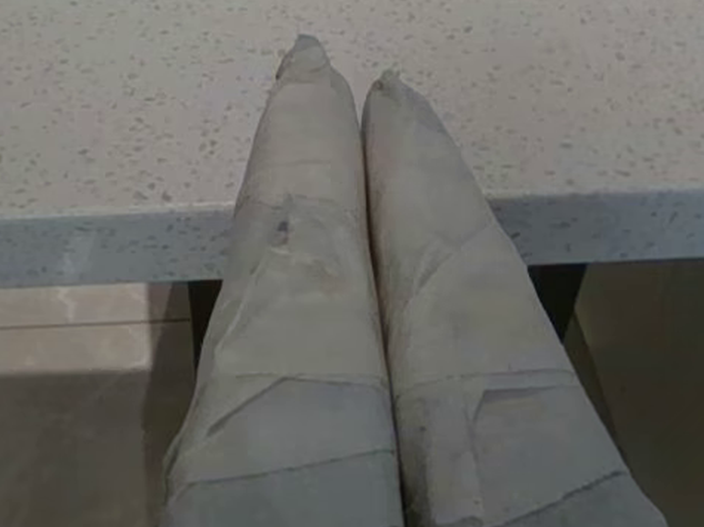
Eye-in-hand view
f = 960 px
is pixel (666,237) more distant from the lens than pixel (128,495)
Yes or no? No.
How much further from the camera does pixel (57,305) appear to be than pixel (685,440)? 35.9 centimetres.
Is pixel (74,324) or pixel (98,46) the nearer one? Pixel (98,46).
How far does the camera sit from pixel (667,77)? 36.3 centimetres.
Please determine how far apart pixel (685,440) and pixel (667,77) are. 70.8 centimetres.
